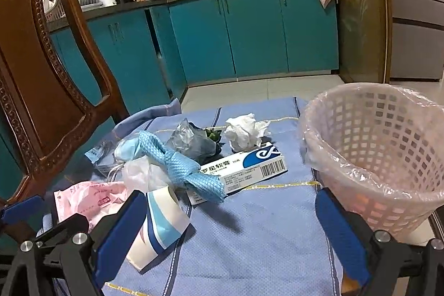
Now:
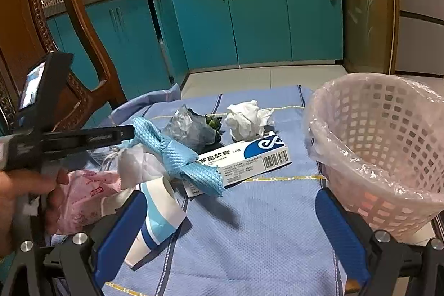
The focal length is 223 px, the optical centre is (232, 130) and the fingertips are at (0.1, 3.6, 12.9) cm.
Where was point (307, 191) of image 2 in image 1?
[302, 196]
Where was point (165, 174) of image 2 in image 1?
[170, 184]
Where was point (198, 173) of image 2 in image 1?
[201, 181]
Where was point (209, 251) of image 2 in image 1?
[212, 253]
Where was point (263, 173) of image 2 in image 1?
[261, 181]
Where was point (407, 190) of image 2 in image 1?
[396, 190]
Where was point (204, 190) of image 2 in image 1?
[207, 197]
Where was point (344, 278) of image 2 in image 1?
[340, 274]
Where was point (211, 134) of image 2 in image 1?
[212, 146]
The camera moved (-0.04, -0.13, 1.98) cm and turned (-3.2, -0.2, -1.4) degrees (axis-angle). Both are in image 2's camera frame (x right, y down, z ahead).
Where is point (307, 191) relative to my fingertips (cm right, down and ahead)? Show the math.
Same point in image 1: (302, 196)
Lens distortion: small
With the camera's turn undone = (302, 196) rotated by (3.2, 0.2, 1.4) degrees = (300, 184)
Parallax in x = 300 - 307 = -7 px, too small to triangulate
Depth by eye ≈ 22.9 cm
Right of the camera ≈ 8.2 cm
Down from the camera ≈ 6.6 cm
From the fingertips = (right, down, depth) - fingertips = (8.2, 6.6, 22.9) - (0.1, 3.6, 12.9) = (8.1, 3.0, 10.0) cm
Between the fingers? no
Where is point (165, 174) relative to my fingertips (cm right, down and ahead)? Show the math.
Same point in image 1: (170, 184)
Lens distortion: small
With the camera's turn undone = (170, 184) rotated by (3.2, 0.2, 1.4) degrees = (170, 169)
Parallax in x = 170 - 165 = 5 px, too small to triangulate
Depth by eye ≈ 25.3 cm
Right of the camera ≈ -8.0 cm
Down from the camera ≈ 5.3 cm
From the fingertips = (right, down, depth) - fingertips = (-8.0, 5.3, 25.3) - (0.1, 3.6, 12.9) = (-8.1, 1.7, 12.4) cm
Between the fingers? no
